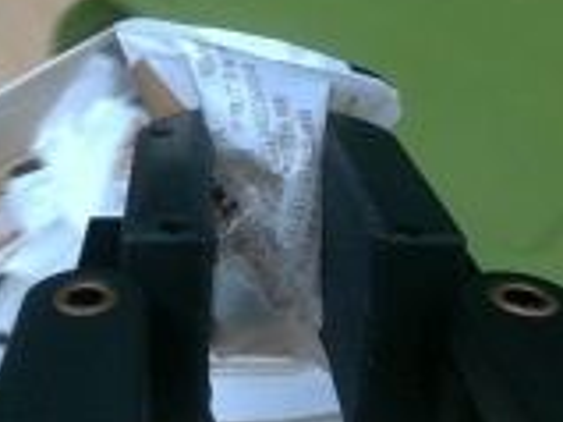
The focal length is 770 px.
As for the spot at (221, 395) and the spot at (249, 65), the farther away is the spot at (221, 395).
Relative to the camera, the spot at (168, 15) sits at a depth of 202 mm.
The depth at the spot at (97, 182) is 200 mm.
Of the spot at (302, 150) and the spot at (483, 1), the one farther from the camera is the spot at (483, 1).
The distance between the camera and the spot at (270, 388) comes out to 174 mm.
